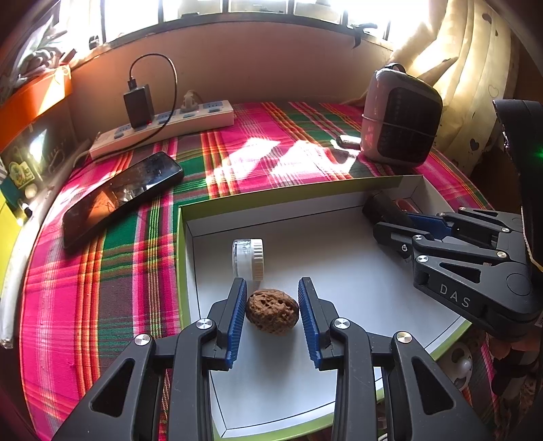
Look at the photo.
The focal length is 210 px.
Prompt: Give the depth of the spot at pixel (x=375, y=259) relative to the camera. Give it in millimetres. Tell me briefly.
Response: About 155 millimetres from the camera.

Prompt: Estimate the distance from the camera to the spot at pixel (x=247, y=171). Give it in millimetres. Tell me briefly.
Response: Somewhere near 218 millimetres.

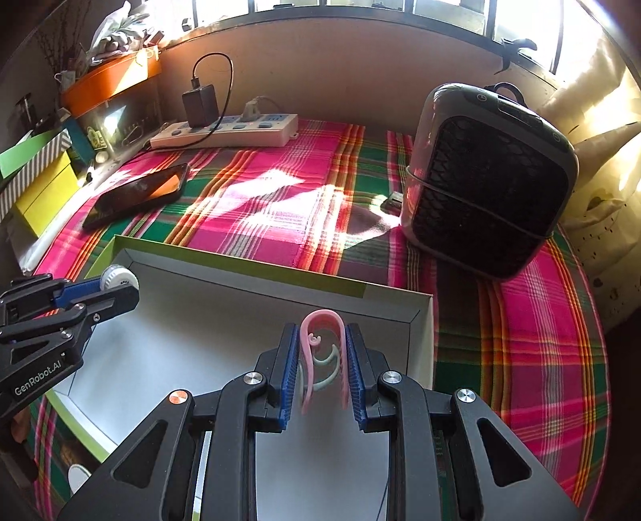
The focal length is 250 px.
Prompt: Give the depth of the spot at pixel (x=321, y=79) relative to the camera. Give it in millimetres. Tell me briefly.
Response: About 336 millimetres from the camera.

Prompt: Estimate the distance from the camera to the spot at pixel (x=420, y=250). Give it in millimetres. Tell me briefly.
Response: Somewhere near 188 millimetres.

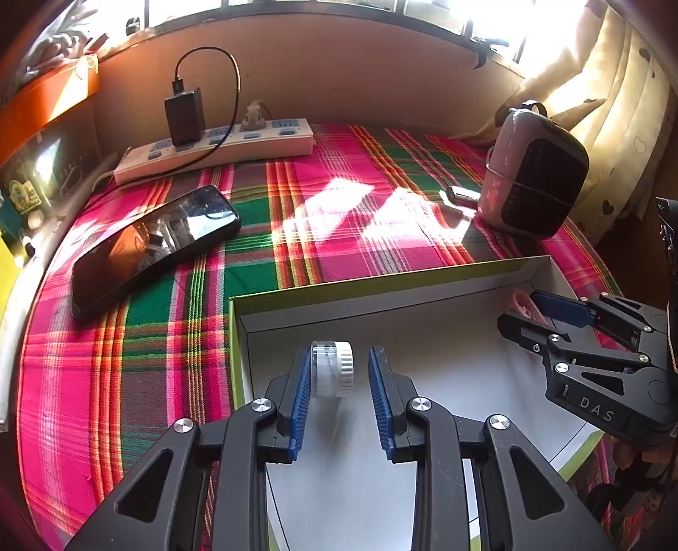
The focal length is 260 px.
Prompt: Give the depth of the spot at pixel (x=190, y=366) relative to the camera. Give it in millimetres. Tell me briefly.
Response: About 127 millimetres from the camera.

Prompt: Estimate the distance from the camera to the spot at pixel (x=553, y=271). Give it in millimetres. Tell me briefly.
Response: Somewhere near 165 millimetres.

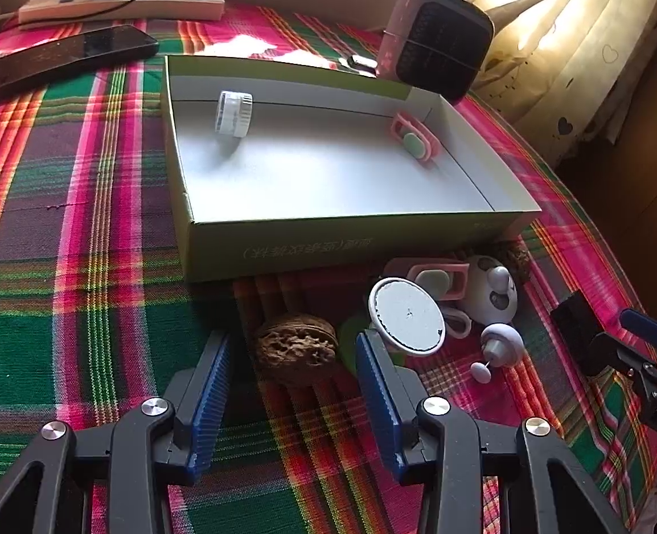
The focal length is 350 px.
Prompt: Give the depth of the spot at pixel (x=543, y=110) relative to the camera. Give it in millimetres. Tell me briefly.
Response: About 712 millimetres from the camera.

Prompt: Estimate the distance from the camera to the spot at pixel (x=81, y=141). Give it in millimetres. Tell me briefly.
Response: Somewhere near 154 millimetres.

